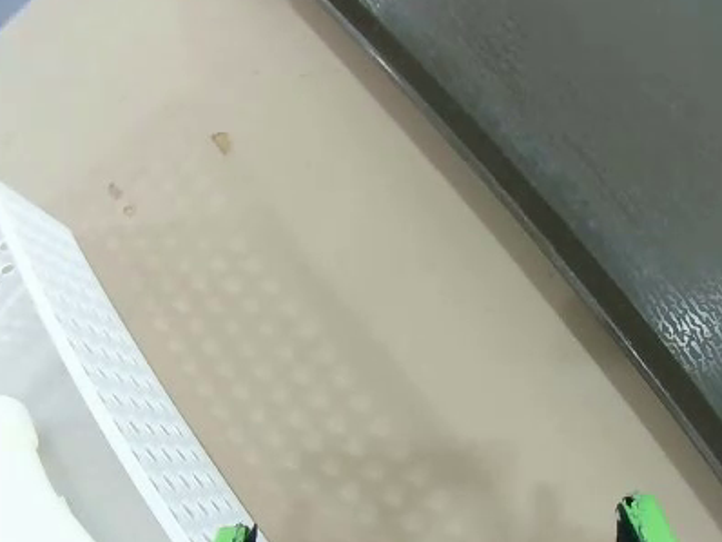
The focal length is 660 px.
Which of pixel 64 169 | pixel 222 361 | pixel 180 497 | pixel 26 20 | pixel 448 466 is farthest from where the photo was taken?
pixel 26 20

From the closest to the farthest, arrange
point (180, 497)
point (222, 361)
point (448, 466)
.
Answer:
point (180, 497), point (448, 466), point (222, 361)

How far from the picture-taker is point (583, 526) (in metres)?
0.23

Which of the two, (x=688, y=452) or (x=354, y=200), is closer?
(x=688, y=452)

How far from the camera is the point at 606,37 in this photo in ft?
0.85

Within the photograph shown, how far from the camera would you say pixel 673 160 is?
0.24 m

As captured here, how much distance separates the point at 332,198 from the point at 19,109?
0.20m

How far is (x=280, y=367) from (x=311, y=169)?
8.4 cm

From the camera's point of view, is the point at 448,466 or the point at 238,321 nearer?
the point at 448,466

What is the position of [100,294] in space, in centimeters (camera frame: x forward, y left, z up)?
(28.3, 11.8, -0.9)

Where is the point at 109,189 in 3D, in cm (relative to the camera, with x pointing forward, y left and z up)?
(29.9, 12.0, 4.1)

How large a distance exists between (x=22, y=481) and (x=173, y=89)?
190 mm

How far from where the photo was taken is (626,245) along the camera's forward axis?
240 mm

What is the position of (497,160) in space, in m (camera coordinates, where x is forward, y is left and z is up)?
(0.254, -0.053, 0.044)

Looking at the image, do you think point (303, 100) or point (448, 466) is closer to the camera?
point (448, 466)

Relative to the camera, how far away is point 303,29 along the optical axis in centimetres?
29.4

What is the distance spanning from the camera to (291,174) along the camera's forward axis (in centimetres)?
27.9

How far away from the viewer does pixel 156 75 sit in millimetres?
307

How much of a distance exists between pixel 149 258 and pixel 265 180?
6.3 centimetres

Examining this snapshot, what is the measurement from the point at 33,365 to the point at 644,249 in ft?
0.91

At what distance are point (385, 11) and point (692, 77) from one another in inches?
5.44

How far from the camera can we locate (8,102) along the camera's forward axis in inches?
13.02

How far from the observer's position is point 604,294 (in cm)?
23.1
